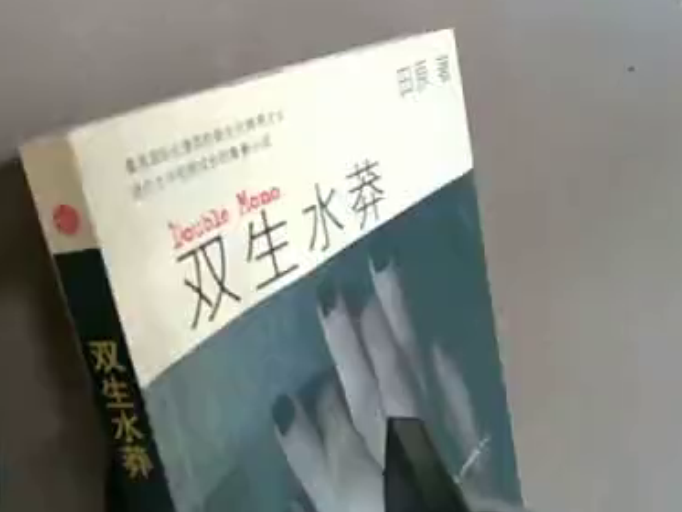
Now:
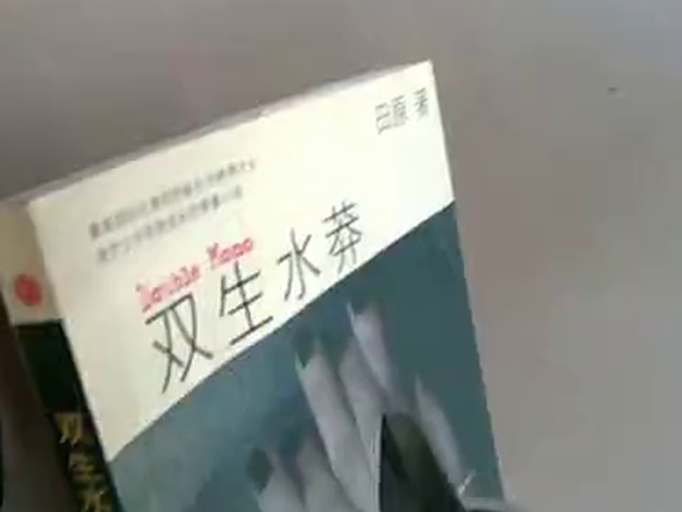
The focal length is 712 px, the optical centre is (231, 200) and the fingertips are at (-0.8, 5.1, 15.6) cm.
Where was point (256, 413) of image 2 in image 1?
[281, 358]
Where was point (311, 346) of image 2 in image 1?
[334, 298]
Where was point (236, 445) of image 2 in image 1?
[262, 388]
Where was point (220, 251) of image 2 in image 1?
[248, 198]
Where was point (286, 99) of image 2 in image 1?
[312, 60]
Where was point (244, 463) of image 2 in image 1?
[268, 406]
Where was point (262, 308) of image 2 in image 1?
[287, 256]
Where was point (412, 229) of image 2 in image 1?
[432, 192]
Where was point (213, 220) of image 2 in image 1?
[241, 166]
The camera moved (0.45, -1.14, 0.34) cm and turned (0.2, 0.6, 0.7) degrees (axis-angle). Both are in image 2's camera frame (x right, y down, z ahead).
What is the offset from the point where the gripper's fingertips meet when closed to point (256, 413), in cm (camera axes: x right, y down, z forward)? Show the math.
Match in image 1: (281, 358)
Lens distortion: small
Without the rotation = (281, 358) rotated by (-0.2, -0.6, -0.7) degrees = (275, 360)
Parallax in y = 360 - 413 = -53 px
Pixels from centre = 360 - 200 = 160 px
Depth = (focal length * move down - pixels from centre * move ahead) / parallax = (712 * (-1.14) - 160 * 0.34) / (-53) = (-811.68 - 54.4) / (-53) = -866.08 / (-53) = 16.3 cm
Right of the camera = (x - centre x) * depth / focal length = (256 - 231) * 16.3 / 712 = 0.6 cm
Down from the camera = (y - centre y) * depth / focal length = (413 - 200) * 16.3 / 712 = 4.9 cm
Offset = (right, down, depth) - fingertips = (0.6, 4.9, 16.3) - (-0.8, 5.1, 15.6) = (1.4, -0.2, 0.7) cm
Would the fingertips close on that exact spot? maybe
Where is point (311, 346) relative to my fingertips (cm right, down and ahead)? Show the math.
Match in image 1: (334, 298)
Lens distortion: small
Without the rotation = (334, 298) rotated by (-0.2, -0.6, -0.7) degrees = (328, 299)
Parallax in y = 299 - 346 = -47 px
Pixels from centre = 299 - 200 = 99 px
Depth = (focal length * move down - pixels from centre * move ahead) / parallax = (712 * (-1.14) - 99 * 0.34) / (-47) = (-811.68 - 33.66) / (-47) = -845.34 / (-47) = 18.0 cm
Right of the camera = (x - centre x) * depth / focal length = (311 - 231) * 18.0 / 712 = 2.0 cm
Down from the camera = (y - centre y) * depth / focal length = (346 - 200) * 18.0 / 712 = 3.7 cm
Offset = (right, down, depth) - fingertips = (2.0, 3.7, 18.0) - (-0.8, 5.1, 15.6) = (2.8, -1.4, 2.4) cm
Would the fingertips close on that exact spot? no
